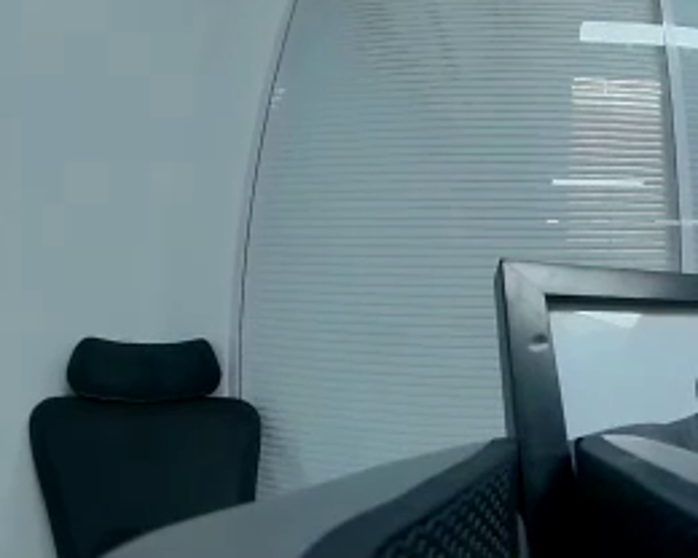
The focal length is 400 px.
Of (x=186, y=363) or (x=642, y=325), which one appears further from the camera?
(x=186, y=363)

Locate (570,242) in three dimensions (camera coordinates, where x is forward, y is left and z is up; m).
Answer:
(0.772, -0.461, 0.075)

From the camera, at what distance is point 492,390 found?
2.707ft

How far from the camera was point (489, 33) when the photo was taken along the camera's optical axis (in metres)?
0.888

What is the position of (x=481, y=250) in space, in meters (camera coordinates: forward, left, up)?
(0.854, -0.281, 0.060)

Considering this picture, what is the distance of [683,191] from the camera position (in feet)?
2.157

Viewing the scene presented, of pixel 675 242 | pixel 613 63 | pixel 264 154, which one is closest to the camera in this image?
pixel 675 242

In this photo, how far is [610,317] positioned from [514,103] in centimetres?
89.2

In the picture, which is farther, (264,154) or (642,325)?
(264,154)

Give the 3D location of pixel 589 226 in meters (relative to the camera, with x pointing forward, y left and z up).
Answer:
(0.756, -0.501, 0.111)

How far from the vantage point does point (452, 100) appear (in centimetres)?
91.2

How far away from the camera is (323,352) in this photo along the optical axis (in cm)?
99.7

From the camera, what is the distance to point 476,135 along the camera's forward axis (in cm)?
87.9

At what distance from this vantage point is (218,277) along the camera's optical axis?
43.53 inches

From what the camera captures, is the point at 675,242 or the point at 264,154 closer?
the point at 675,242

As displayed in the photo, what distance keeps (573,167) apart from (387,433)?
2.417 feet

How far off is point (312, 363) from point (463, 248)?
1.456 feet

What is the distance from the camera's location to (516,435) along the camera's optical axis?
0.109m

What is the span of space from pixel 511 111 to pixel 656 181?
1.257 feet

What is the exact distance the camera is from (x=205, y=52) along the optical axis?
117.9 cm

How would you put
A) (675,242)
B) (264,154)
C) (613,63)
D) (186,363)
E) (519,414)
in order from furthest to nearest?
(264,154) → (186,363) → (613,63) → (675,242) → (519,414)

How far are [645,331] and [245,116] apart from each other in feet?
3.881

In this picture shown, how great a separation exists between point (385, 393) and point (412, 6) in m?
0.997
